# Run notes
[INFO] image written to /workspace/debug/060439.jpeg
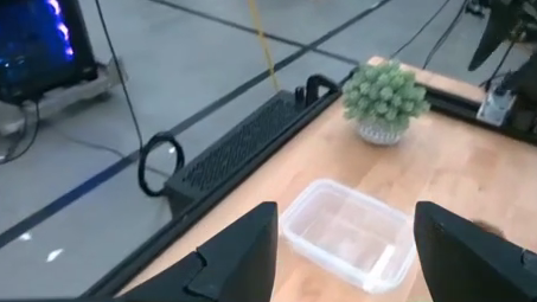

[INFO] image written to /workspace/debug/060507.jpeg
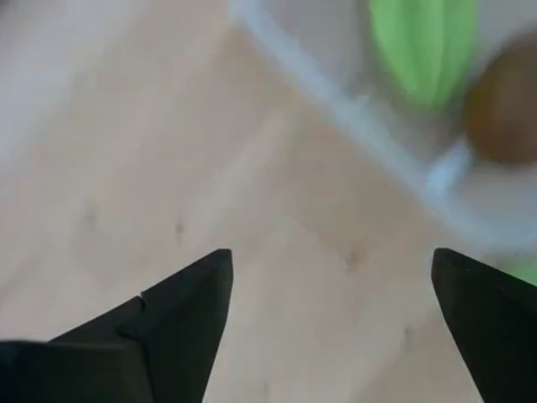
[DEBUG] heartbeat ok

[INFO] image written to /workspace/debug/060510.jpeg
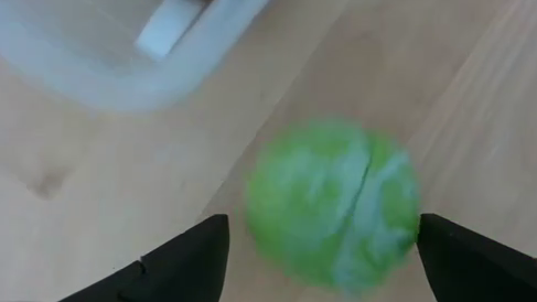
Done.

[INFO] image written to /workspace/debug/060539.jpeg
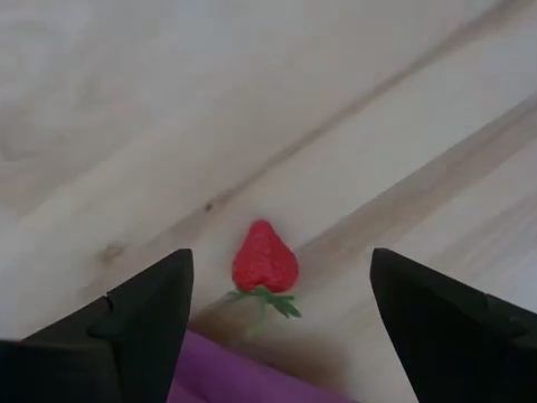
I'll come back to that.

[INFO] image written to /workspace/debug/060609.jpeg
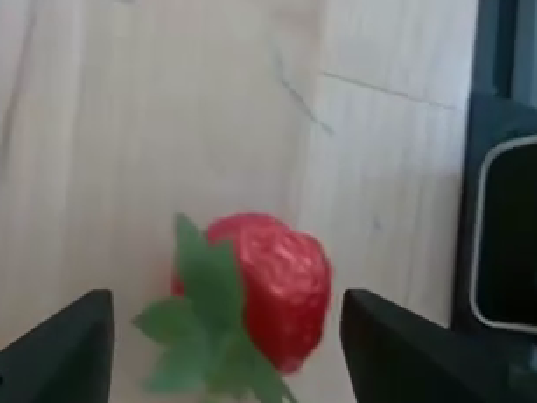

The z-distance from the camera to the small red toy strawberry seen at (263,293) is 0.11 meters.
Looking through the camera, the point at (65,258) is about 0.11 meters away.
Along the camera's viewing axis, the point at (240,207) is 0.13 meters out.
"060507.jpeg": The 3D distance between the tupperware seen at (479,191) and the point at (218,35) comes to 0.17 meters.
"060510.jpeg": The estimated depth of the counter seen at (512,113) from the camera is 0.13 meters.
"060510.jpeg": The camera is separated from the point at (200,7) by 0.13 meters.
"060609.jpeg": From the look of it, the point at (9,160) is 0.11 meters from the camera.
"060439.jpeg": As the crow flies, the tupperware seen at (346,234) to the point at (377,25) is 3.19 meters.
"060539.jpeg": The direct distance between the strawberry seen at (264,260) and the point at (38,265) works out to 0.12 meters.
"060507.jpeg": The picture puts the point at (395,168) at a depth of 0.19 meters.
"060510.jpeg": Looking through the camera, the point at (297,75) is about 0.13 meters away.
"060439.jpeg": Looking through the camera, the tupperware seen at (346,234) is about 0.54 meters away.
